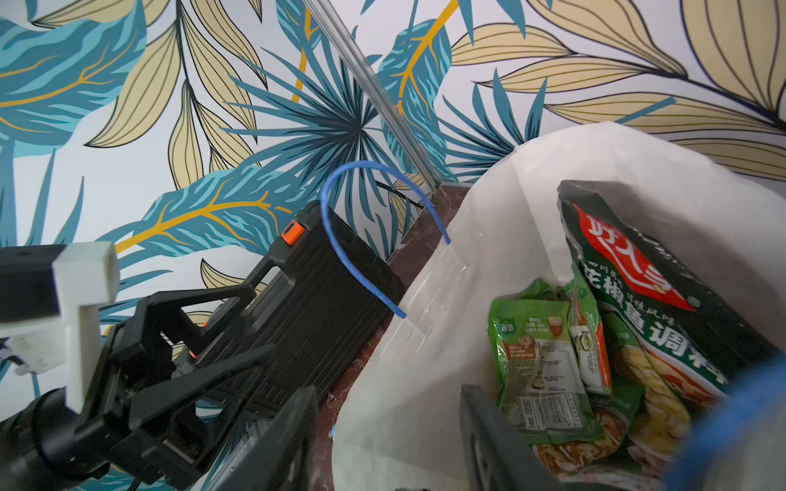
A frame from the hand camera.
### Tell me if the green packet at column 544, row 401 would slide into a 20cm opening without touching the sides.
Yes

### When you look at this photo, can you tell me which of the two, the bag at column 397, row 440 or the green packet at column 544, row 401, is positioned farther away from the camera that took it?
As for the bag at column 397, row 440 and the green packet at column 544, row 401, the farther away is the green packet.

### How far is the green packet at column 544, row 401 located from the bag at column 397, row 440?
The direct distance between the green packet at column 544, row 401 and the bag at column 397, row 440 works out to 7.3in.

